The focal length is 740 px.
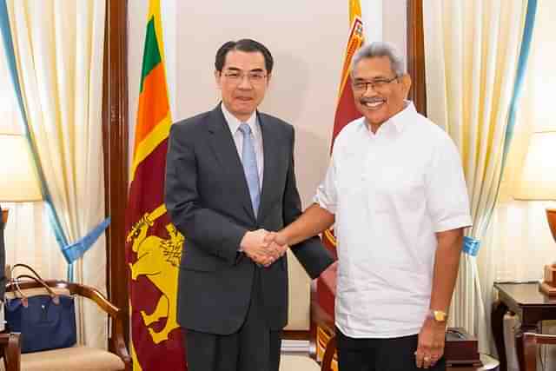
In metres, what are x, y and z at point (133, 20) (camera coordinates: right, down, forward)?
(-0.79, -0.90, 4.05)

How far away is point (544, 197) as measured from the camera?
3555 millimetres

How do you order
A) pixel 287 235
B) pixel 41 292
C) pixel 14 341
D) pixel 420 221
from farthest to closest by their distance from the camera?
pixel 41 292, pixel 14 341, pixel 287 235, pixel 420 221

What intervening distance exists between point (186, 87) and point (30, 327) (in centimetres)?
147

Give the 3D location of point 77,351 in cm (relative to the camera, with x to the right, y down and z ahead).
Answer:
(-96, 80, 355)

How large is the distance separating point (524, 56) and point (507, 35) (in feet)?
0.45

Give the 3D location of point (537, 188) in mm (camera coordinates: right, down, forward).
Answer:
(1249, 17, 3559)

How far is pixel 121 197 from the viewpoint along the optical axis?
4070mm

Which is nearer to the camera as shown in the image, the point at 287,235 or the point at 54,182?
the point at 287,235

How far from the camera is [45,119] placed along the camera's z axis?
3889 mm

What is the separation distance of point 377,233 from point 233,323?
0.58 metres

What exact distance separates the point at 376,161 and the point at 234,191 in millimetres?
495

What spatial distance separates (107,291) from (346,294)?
7.27ft

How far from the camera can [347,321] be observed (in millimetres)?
2182

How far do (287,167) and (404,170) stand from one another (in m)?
0.55

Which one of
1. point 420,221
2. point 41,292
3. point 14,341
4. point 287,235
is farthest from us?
point 41,292

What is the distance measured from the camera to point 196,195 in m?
2.40

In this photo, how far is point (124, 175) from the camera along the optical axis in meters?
4.07

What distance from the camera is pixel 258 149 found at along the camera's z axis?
2510 mm

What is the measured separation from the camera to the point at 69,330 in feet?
11.9

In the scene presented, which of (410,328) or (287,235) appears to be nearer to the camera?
(410,328)

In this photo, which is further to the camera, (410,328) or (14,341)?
(14,341)

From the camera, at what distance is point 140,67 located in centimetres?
407
